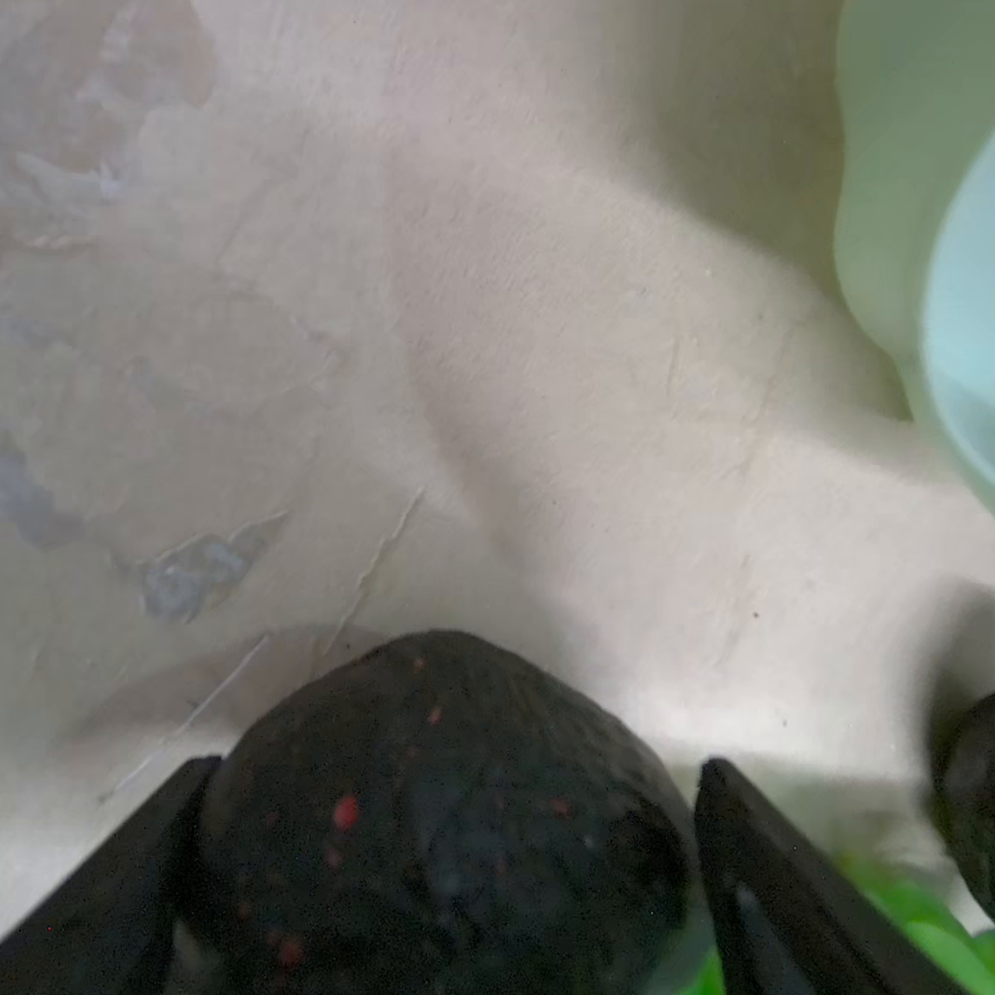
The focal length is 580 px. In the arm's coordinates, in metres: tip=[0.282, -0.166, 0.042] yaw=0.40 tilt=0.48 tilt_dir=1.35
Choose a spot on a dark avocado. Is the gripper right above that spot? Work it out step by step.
Dark avocado: pixel (440, 816)
Where the gripper would land: (453, 798)
Error right in the picture ≈ -0.008 m
Error up in the picture ≈ 0.011 m (measured parallel to the ground, though from here the point appears below the landing spot)
Picture right, in the arm's axes = (cos(yaw), sin(yaw)) = (cos(0.40), sin(0.40)) = (0.921, 0.389)
Picture up, in the arm's axes = (-sin(yaw), cos(yaw)) = (-0.389, 0.921)
Move = error right × picture right + error up × picture up = -0.008 × (0.921, 0.389) + 0.011 × (-0.389, 0.921) = (-0.012, 0.007) m
Goal = tip + move = (0.282, -0.166) + (-0.012, 0.007) = (0.270, -0.159) m
Distance to move = √((-0.012)² + 0.007²) = 0.014 m
Lined up (within 0.02 m)? 0.014 < 0.02, so yes
